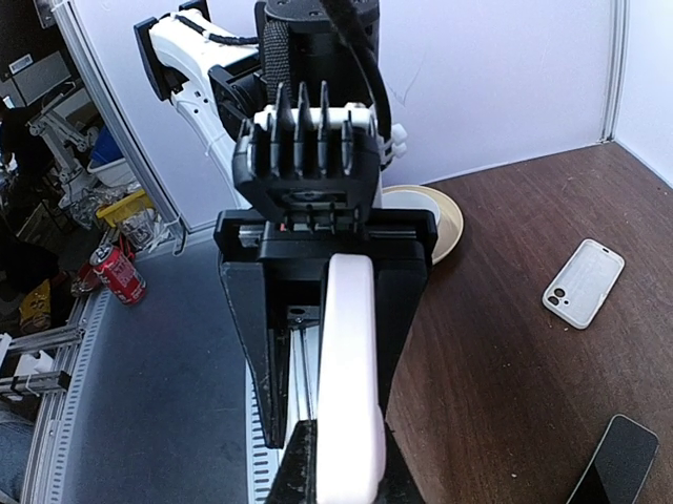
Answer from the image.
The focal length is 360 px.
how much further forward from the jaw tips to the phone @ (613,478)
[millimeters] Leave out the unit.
62

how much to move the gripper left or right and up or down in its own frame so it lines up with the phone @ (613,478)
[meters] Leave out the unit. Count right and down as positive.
0.276, 0.223

